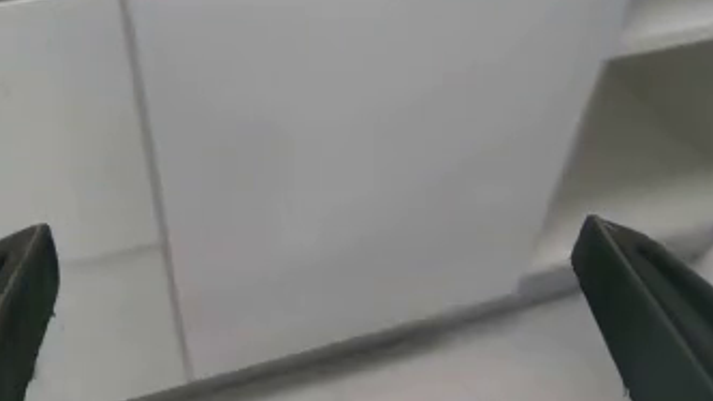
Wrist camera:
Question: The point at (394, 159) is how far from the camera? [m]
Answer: About 0.610 m from the camera.

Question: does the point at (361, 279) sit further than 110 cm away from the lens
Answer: no

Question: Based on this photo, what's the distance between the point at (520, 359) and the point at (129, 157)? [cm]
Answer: approx 58.8 cm

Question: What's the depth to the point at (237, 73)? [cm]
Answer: The depth is 49.1 cm.

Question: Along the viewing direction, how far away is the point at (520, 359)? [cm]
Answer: Close to 89.2 cm.

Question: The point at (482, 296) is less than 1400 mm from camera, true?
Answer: yes

